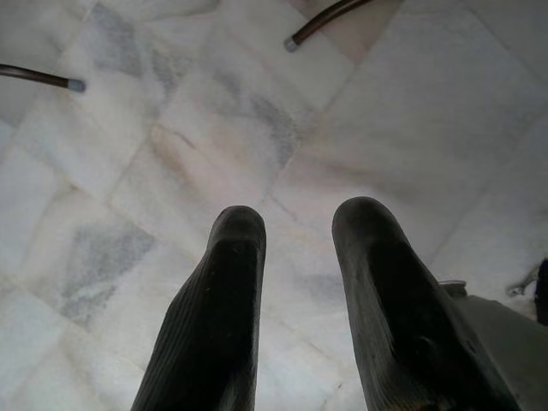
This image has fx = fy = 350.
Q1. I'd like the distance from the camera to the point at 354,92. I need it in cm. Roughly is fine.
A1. 66cm

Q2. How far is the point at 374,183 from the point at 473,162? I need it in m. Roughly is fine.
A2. 0.18m

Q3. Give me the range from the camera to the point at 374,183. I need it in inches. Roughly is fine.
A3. 26in

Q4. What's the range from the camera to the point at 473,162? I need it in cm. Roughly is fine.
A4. 63cm

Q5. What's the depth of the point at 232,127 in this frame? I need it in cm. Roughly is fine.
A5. 69cm

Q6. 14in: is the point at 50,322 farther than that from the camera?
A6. yes

